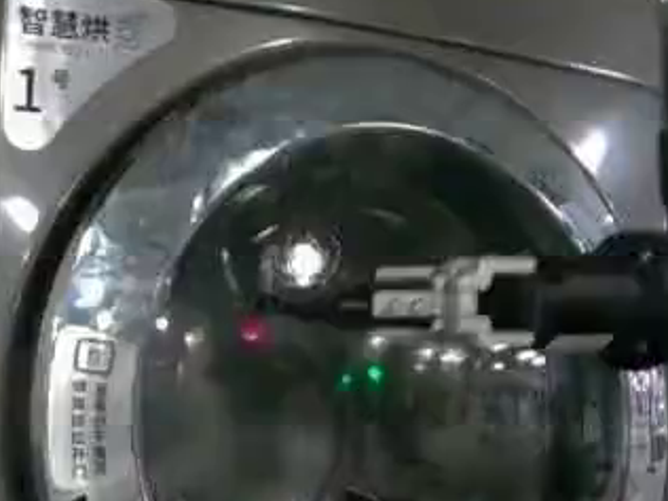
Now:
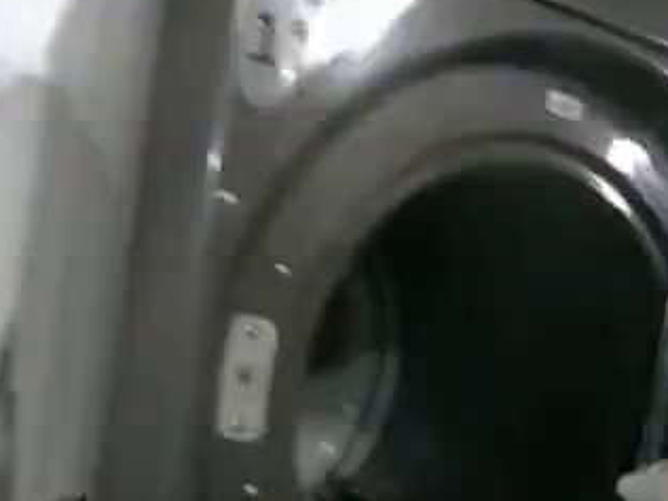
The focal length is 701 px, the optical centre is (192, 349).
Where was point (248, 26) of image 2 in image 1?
[11, 83]
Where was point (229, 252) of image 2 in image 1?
[19, 284]
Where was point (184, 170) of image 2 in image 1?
out of view
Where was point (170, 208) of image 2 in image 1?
out of view
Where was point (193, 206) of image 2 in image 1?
out of view
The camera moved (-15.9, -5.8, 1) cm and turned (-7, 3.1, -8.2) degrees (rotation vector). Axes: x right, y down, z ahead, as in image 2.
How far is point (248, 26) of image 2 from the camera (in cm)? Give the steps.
Match in image 1: (11, 83)
Lens distortion: small
Without the rotation = (11, 83) rotated by (7, -3.1, 8.2) degrees = (7, -53)
Disparity in x = 7 - 248 = -241 px
Pixels from centre = 7 - 192 = -185 px
Depth = (focal length * move right - pixels from centre * move ahead) / disparity = (701 * (-15.9) - (-185) * 1) / (-241) = (-11145.9 - (-185)) / (-241) = -10960.9 / (-241) = 45.5 cm
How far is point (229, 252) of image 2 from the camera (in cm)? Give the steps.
Match in image 1: (19, 284)
Lens distortion: small
Without the rotation = (19, 284) rotated by (7, -3.1, 8.2) degrees = (-8, 167)
Disparity in x = -8 - 229 = -237 px
Pixels from centre = -8 - 192 = -200 px
Depth = (focal length * move right - pixels from centre * move ahead) / disparity = (701 * (-15.9) - (-200) * 1) / (-237) = (-11145.9 - (-200)) / (-237) = -10945.9 / (-237) = 46.2 cm
